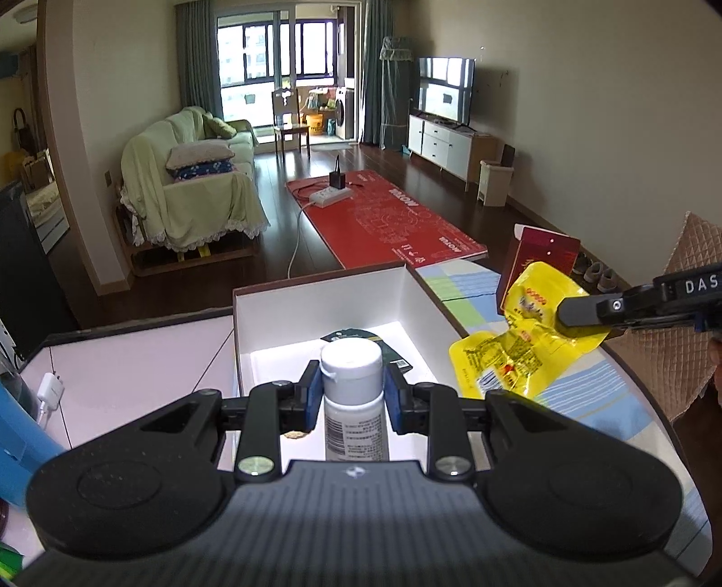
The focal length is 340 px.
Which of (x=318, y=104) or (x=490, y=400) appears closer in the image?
(x=490, y=400)

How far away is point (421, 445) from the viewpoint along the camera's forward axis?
0.364m

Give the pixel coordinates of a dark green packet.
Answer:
[388, 350]

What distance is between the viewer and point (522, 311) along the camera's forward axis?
0.209 m

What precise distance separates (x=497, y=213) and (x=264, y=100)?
11.837 feet

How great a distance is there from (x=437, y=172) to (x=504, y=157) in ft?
3.294

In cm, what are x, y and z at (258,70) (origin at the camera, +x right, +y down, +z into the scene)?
(-139.6, -310.7, 395.2)

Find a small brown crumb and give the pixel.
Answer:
(296,435)

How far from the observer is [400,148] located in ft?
14.188

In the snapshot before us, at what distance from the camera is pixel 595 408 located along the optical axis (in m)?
0.383

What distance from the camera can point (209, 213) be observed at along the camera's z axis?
71.70 inches

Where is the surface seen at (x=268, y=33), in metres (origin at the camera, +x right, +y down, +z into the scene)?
(-1.238, -3.596, 3.638)

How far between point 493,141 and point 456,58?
1058mm

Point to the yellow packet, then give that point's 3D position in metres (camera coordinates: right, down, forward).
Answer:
(510, 357), at (0.104, 0.047, 0.207)

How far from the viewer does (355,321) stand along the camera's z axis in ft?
1.672

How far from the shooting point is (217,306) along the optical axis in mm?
1713

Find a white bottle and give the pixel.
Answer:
[354,407]

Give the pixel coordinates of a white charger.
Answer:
[50,389]

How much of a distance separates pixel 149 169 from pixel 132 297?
0.779 m

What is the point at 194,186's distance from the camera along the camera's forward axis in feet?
5.581

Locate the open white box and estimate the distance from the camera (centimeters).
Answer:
(316, 298), 46.0 centimeters

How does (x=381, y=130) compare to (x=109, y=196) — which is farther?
(x=381, y=130)

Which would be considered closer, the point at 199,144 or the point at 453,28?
the point at 199,144
